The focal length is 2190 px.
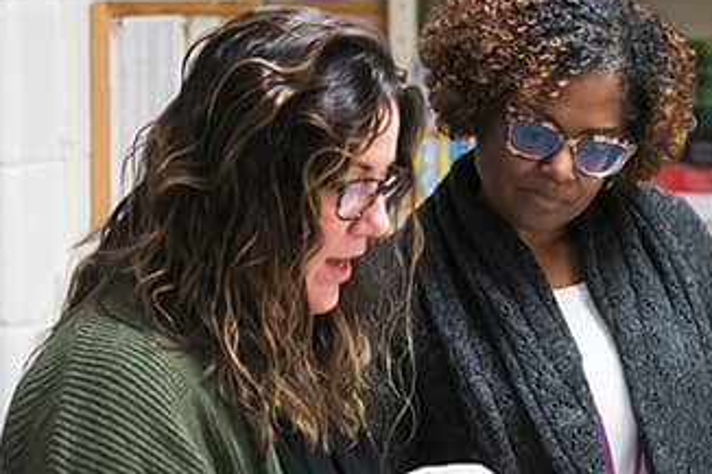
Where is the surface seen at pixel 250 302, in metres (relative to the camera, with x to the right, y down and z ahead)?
(-0.08, 0.05, 1.66)

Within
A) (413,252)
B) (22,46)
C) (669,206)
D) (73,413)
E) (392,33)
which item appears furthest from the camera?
(392,33)

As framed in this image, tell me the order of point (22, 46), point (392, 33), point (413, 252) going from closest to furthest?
point (413, 252) < point (22, 46) < point (392, 33)

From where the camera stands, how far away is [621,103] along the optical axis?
2.23 metres

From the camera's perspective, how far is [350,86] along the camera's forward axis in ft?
5.47

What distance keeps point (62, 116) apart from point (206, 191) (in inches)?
65.9

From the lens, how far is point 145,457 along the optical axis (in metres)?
1.56

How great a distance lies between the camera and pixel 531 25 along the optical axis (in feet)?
7.29

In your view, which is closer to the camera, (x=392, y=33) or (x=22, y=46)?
(x=22, y=46)

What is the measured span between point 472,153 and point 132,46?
1.18 m

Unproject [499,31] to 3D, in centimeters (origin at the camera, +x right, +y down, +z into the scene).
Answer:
(15, -21, 223)

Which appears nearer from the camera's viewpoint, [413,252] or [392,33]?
[413,252]

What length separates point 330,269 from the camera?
170 centimetres

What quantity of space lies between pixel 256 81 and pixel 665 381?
2.58 feet

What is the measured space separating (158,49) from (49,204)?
1.13 ft

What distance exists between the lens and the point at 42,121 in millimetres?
3239

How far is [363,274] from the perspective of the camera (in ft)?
6.05

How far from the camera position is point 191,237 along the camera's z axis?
5.42ft

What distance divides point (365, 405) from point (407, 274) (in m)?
0.32

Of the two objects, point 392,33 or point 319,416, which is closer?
point 319,416

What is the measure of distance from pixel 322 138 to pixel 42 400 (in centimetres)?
28

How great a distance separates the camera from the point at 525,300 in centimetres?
225

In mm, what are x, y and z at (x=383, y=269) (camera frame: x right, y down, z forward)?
(24, 29, 1913)
